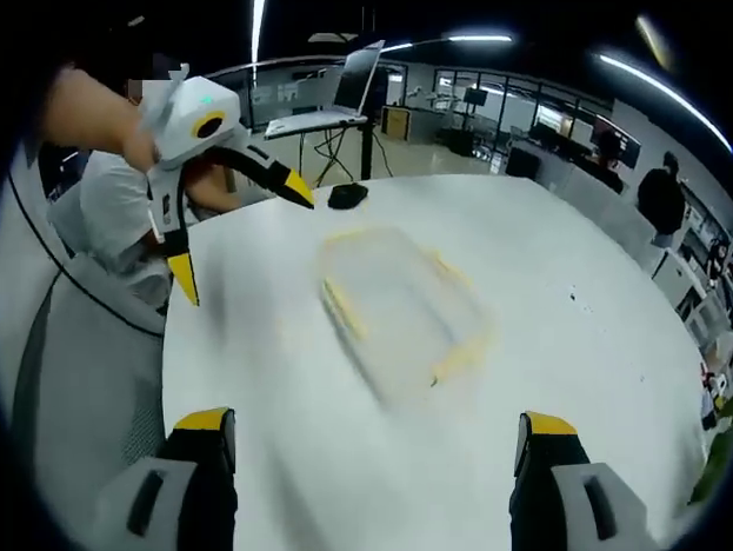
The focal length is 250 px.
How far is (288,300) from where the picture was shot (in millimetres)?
293

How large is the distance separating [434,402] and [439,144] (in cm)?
519.5

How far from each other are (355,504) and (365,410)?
0.290 ft

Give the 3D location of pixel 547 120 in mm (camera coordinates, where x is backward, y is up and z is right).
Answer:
(-2921, 2899, 3217)

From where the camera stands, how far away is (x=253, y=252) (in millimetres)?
366

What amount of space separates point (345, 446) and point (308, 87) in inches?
236.47

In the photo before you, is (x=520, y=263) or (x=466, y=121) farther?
(x=466, y=121)

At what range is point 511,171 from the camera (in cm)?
324.4

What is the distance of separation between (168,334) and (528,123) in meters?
5.303

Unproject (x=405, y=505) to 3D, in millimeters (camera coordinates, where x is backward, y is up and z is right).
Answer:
(-131, -181, 30)

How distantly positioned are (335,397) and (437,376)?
3.97 inches

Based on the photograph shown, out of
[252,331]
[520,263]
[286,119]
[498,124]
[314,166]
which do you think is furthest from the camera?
[498,124]

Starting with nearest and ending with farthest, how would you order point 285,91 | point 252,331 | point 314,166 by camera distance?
point 252,331 → point 314,166 → point 285,91

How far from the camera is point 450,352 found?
0.802 ft

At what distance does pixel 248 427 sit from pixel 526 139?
5.013 m

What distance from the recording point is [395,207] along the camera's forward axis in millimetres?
484

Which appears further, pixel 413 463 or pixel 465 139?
pixel 465 139

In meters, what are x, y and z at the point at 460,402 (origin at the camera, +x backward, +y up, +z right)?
(-0.202, -0.120, 0.090)

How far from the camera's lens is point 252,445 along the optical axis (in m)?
0.163

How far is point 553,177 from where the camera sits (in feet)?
8.875

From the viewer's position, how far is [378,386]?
21.6 centimetres

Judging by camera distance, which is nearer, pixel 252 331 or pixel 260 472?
pixel 260 472

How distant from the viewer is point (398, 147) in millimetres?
3749
